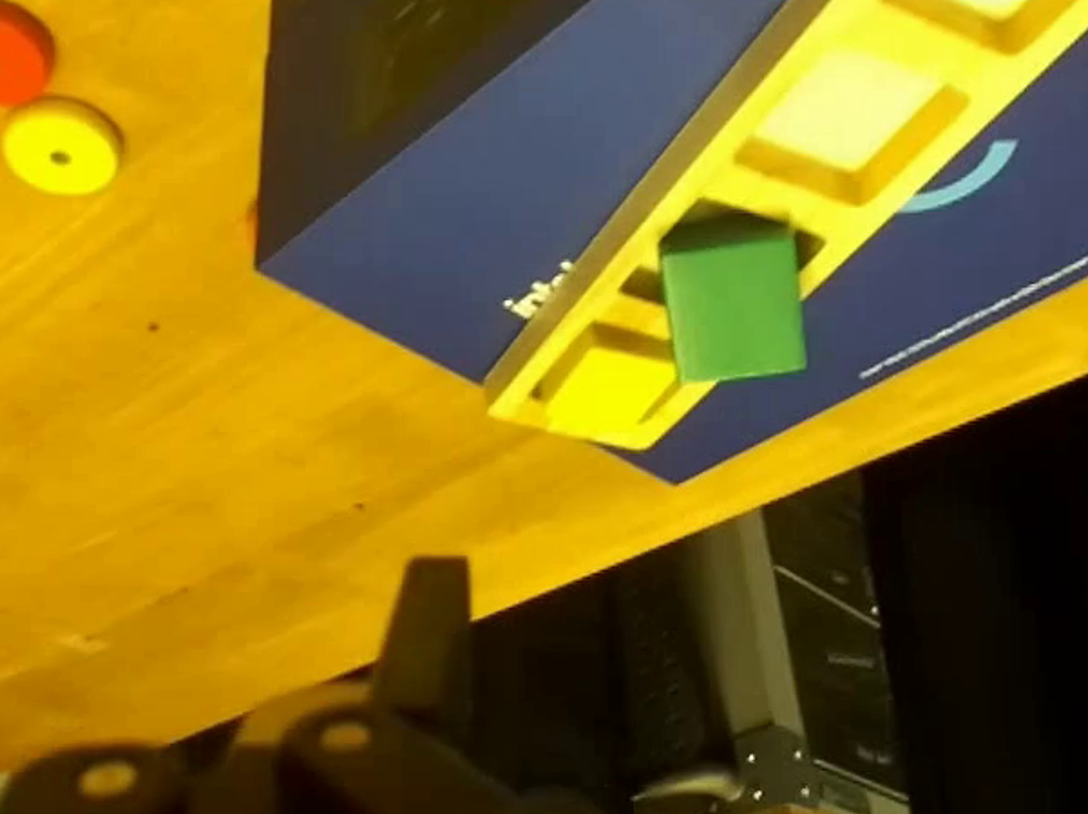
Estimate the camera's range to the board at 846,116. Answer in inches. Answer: 12 in
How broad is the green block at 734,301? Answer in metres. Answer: 0.03 m
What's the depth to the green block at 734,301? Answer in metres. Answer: 0.32 m
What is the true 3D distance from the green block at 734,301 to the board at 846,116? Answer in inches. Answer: 2 in
